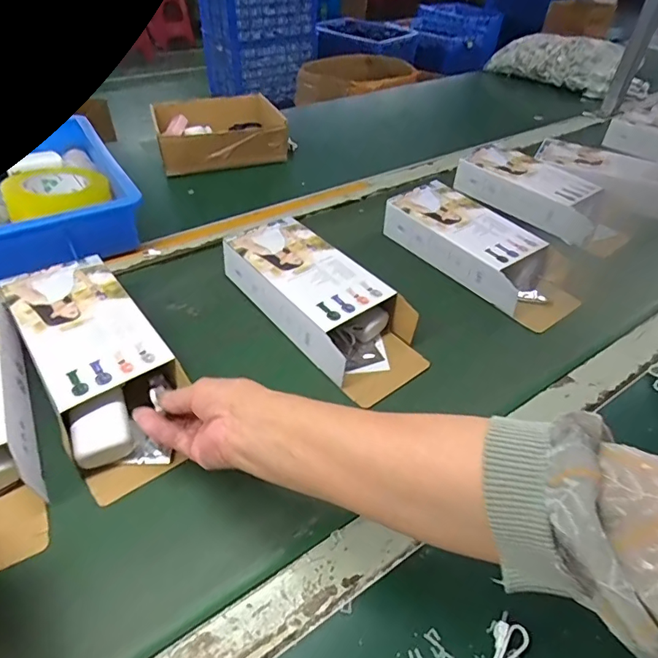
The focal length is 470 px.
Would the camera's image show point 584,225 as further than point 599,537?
Yes

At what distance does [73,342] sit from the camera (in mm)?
415

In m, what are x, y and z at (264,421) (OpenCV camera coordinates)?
(-0.042, 0.060, 0.306)

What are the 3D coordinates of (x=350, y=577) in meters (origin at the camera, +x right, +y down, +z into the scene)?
(0.015, 0.175, 0.330)

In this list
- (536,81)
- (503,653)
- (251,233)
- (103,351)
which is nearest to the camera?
(503,653)

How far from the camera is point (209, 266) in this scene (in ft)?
1.901

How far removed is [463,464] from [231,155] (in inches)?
27.10

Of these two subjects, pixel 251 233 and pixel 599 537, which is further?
pixel 251 233

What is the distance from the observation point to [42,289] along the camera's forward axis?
0.462 metres

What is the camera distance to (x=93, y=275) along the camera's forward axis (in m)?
0.483

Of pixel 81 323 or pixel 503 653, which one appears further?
pixel 81 323

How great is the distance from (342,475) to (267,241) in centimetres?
33.0

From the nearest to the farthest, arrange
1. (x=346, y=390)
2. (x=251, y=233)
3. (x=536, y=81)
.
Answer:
(x=346, y=390), (x=251, y=233), (x=536, y=81)

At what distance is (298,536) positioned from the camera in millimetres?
358

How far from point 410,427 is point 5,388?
33.4cm

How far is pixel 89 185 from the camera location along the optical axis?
642 mm

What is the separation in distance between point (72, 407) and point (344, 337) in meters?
0.256

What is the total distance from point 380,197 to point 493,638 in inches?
22.74

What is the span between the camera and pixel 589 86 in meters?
1.114

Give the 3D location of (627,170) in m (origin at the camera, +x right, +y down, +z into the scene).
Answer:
(0.482, -0.256, 0.759)

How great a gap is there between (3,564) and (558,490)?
35.9 centimetres

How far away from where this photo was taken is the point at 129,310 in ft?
1.465

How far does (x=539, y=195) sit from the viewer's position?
2.121 feet
